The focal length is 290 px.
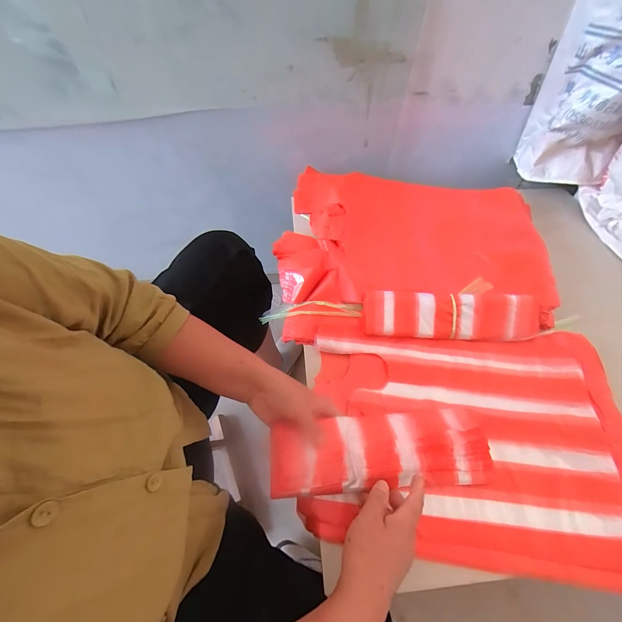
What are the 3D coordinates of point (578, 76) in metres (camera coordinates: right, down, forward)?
(0.550, -0.482, 0.588)

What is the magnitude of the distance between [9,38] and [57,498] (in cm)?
84.1

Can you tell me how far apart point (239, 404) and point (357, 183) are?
690 mm

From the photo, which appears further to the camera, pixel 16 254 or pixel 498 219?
pixel 498 219

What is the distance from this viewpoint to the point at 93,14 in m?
0.551

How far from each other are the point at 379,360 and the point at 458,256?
274 millimetres

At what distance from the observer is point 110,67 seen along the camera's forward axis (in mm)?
677

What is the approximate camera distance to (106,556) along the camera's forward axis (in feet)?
0.701

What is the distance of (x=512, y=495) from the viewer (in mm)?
381

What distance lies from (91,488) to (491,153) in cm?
106.3

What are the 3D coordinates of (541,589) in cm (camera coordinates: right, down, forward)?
(50.2, 60.5, 62.2)

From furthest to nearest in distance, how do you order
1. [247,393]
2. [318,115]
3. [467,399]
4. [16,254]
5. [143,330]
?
[318,115]
[467,399]
[247,393]
[143,330]
[16,254]

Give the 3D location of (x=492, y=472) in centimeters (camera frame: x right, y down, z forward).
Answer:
(24.5, 21.7, 38.6)

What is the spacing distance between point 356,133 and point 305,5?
12.15 inches

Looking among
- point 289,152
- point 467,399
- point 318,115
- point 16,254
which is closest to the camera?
point 16,254

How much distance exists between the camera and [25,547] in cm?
18.3

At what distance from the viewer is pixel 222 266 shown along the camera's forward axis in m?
0.592

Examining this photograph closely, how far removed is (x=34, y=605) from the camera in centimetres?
17.4

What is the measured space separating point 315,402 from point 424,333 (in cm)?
24.2

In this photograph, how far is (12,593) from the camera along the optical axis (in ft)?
0.558

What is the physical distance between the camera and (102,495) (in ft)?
0.747

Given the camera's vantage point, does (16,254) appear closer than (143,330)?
Yes

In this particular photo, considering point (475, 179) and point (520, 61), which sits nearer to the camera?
point (520, 61)
